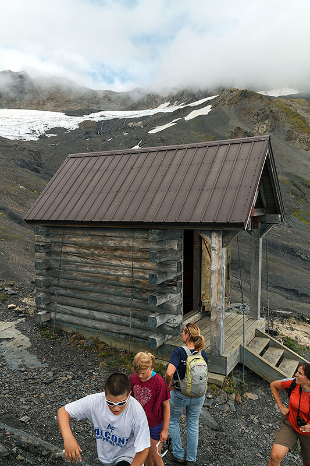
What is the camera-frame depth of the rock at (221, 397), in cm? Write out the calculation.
Opposite edges: (221, 390), (221, 405)
Physical span across the view: about 27.2 cm
Span in pixels = 405 - 390 = 15 px
Focal length: about 340 px
Depth = focal length * physical span / span in pixels = 340 * 27.2 / 15 = 616.5 cm
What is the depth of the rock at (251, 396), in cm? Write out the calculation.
Opposite edges: (243, 395), (258, 397)
Physical span across the view: about 29.7 cm
Span in pixels = sqrt((258 - 243)^2 + (397 - 395)^2) = 15 px
Depth = focal length * physical span / span in pixels = 340 * 29.7 / 15 = 673.2 cm
